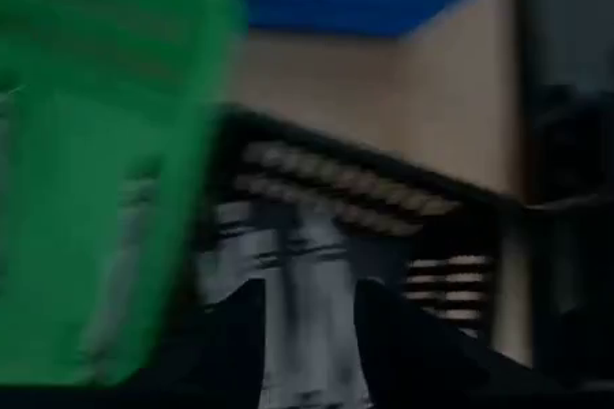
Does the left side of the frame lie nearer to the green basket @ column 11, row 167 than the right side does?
yes
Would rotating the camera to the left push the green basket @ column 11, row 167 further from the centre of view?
no
